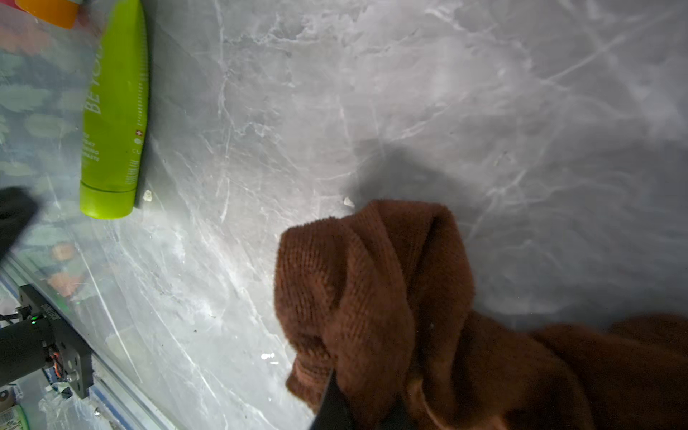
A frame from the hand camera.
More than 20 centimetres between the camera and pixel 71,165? Yep.
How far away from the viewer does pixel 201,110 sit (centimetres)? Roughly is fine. 15 centimetres.
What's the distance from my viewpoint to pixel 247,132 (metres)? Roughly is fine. 0.13 metres.
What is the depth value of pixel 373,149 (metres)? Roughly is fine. 0.10 metres.
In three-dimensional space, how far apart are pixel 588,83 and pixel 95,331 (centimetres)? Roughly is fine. 46 centimetres.
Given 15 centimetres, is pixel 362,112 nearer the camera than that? Yep.
